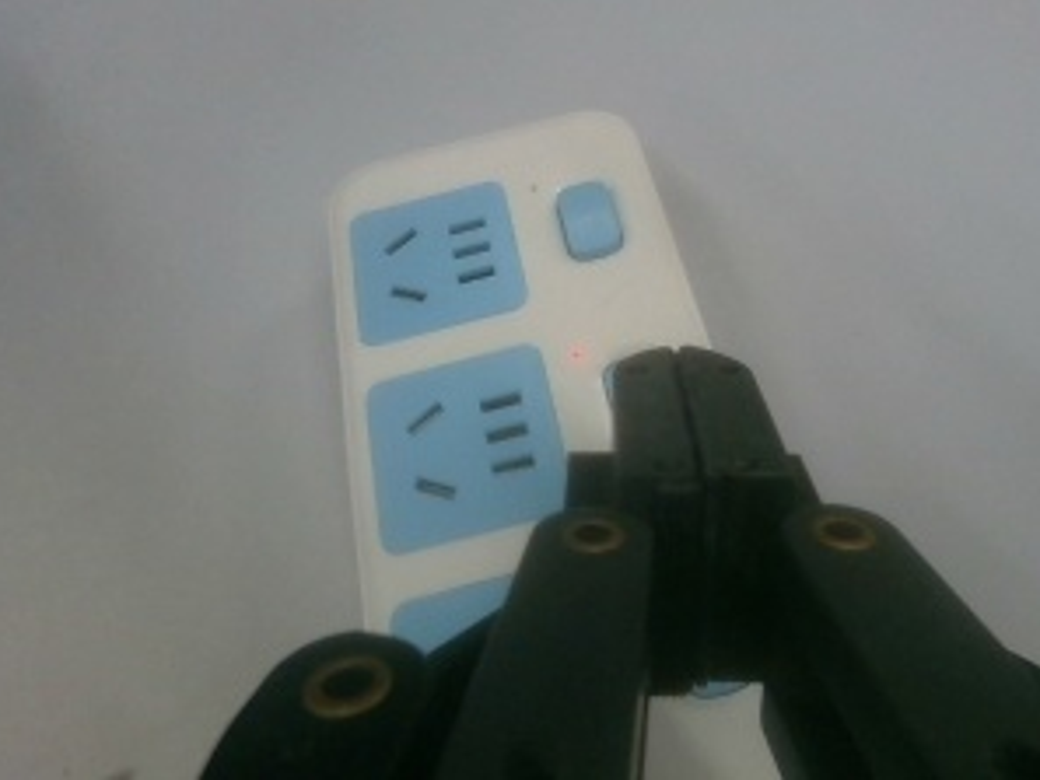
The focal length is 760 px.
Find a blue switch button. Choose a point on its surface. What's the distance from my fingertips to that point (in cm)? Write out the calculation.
Where the fingertips would meet: at (668, 404), depth ≈ 11.2 cm
Blue switch button: at (586, 201), depth ≈ 16.0 cm
Ahead = object depth - fingertip depth = 16.0 - 11.2 = 4.8 cm
Right of the fingertips ≈ -1.3 cm
Down from the fingertips ≈ -4.0 cm
Distance = sqrt(ahead^2 + right^2 + down^2) = sqrt(4.8^2 + (-1.3)^2 + (-4.0)^2) = 6.4 cm
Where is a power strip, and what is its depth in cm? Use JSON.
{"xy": [502, 246], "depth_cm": 15.7}
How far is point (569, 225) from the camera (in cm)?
15.7
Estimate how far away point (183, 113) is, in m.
0.217
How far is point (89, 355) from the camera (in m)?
0.182
